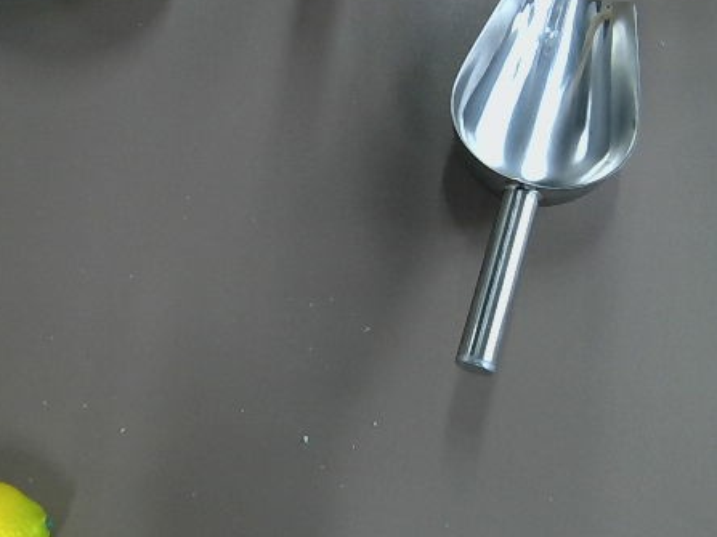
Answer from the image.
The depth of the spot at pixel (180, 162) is seventeen inches.
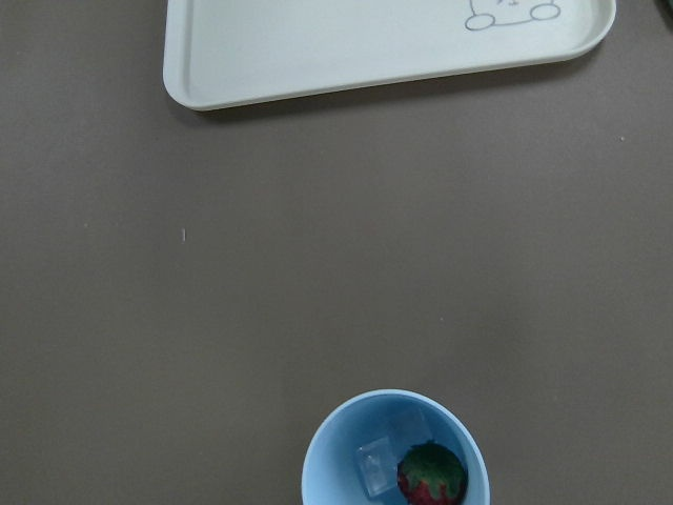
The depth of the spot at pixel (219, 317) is thirteen inches.
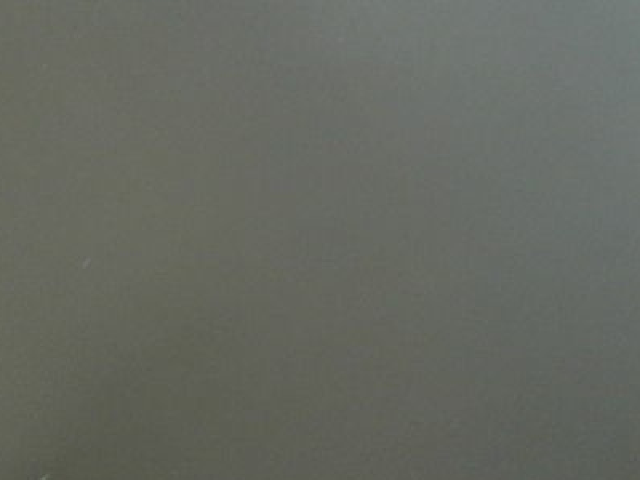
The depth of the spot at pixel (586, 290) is fifteen inches.
